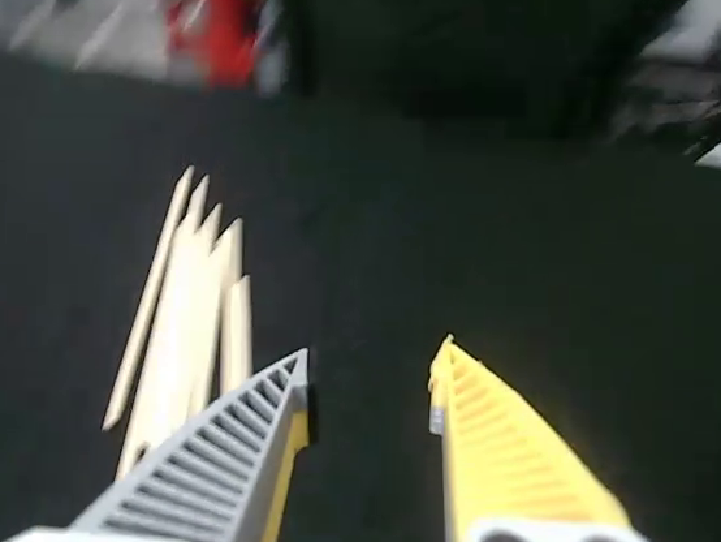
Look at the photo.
**Is it the surface at (608, 418) or the surface at (207, 452) that's closer to the camera?**
The surface at (207, 452).

**I'd like the distance from the camera to the surface at (138, 444). Report lengths in inches. Roughly is fine.**
Around 12 in.

**which one closer to camera, the surface at (1, 536) or the surface at (689, 173)?**
The surface at (1, 536).

**The surface at (220, 327) is how far from the camera? Report lengths in inches. Roughly is fine.**
Around 13 in.

